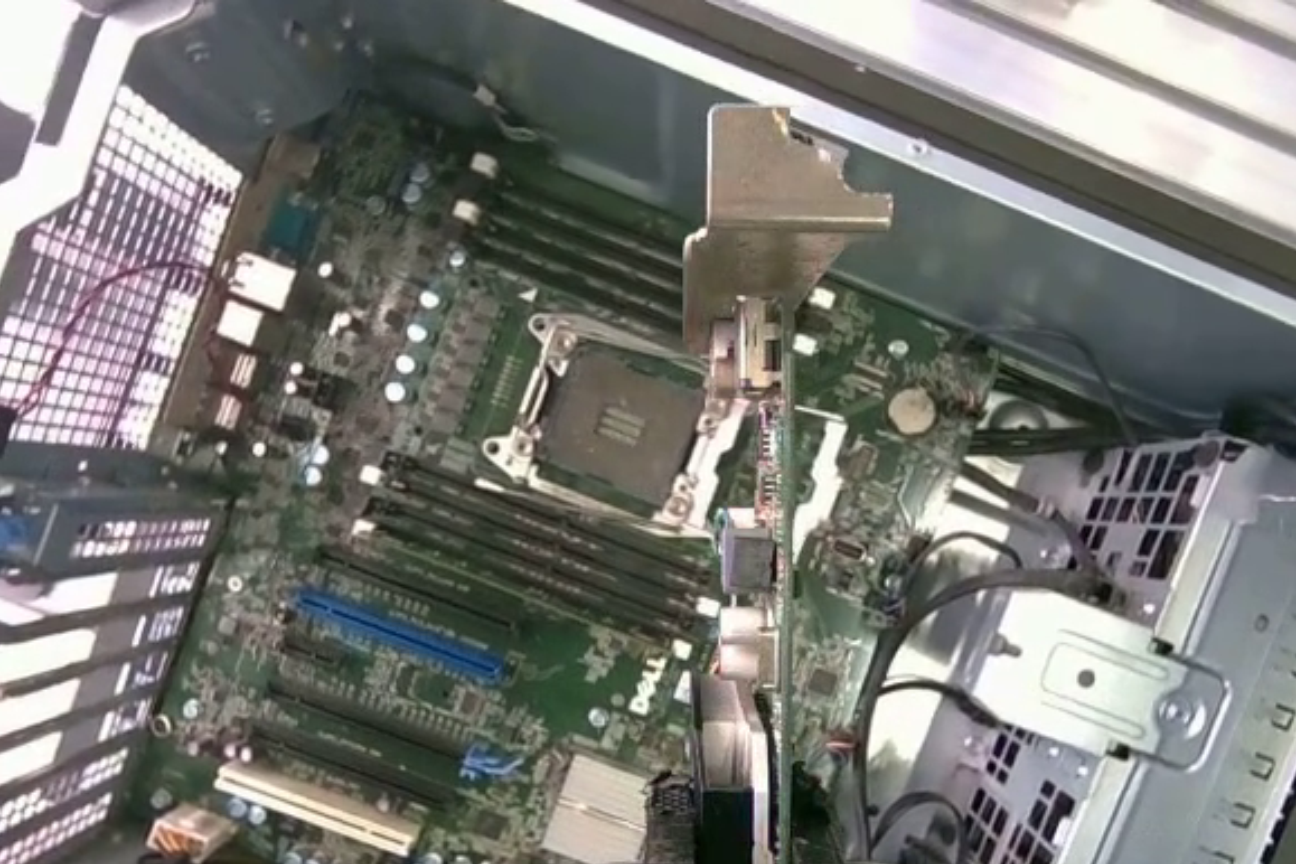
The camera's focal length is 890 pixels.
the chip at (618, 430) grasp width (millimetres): 61
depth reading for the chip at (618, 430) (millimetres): 374
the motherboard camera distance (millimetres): 372
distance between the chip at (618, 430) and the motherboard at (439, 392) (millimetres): 77
